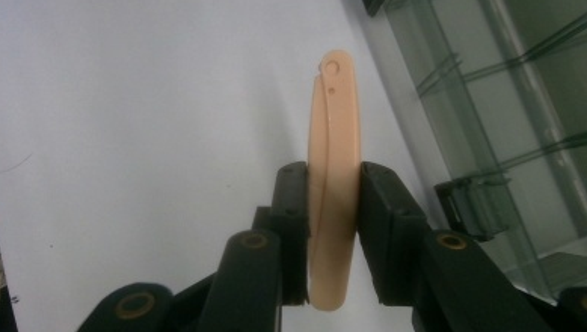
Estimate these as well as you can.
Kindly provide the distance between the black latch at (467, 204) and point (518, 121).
6.4 centimetres

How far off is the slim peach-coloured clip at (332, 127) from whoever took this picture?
8.4 centimetres

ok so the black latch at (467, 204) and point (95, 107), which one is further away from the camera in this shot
Point (95, 107)

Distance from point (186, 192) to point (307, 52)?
9.2 centimetres

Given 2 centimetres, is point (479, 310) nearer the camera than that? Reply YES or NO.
NO

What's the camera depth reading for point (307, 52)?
16.7 centimetres

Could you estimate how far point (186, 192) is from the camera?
15.8 centimetres

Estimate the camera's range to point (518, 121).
16.3 centimetres

